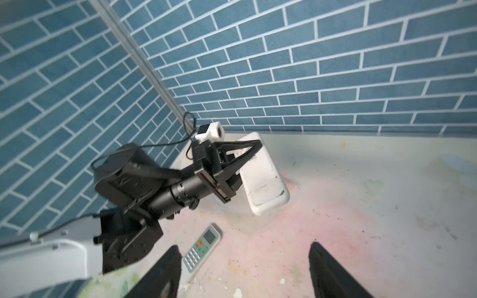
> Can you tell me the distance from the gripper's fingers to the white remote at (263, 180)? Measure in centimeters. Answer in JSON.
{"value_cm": 14.5}
